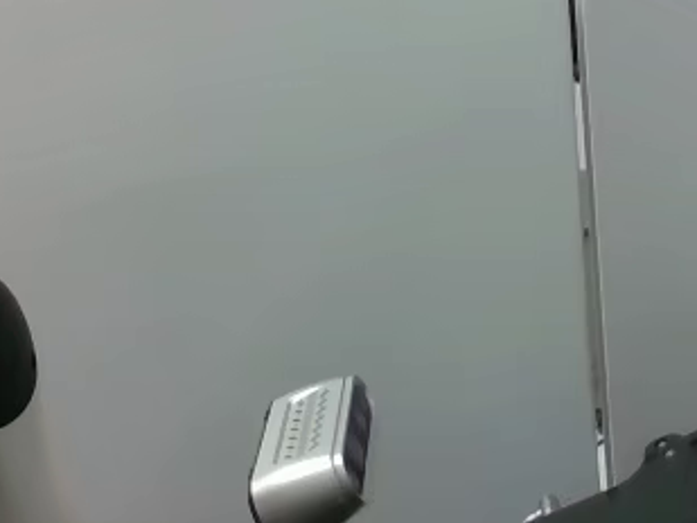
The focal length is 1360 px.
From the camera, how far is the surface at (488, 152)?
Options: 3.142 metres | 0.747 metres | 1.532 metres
0.747 metres
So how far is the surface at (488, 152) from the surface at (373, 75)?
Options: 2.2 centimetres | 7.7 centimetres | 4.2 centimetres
7.7 centimetres
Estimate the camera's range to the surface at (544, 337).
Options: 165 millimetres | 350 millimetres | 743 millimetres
743 millimetres
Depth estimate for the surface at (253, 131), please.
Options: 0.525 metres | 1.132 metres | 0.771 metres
0.771 metres
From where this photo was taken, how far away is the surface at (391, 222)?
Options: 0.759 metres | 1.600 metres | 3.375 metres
0.759 metres
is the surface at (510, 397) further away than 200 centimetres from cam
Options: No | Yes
No
